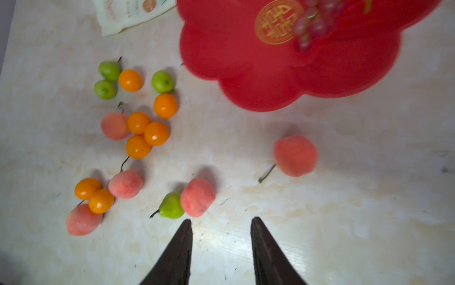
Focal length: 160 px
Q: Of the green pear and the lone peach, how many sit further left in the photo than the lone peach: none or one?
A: One.
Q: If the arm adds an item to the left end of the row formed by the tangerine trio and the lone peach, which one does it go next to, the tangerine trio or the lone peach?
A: The tangerine trio.
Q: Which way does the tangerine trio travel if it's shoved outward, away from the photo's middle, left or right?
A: Left.
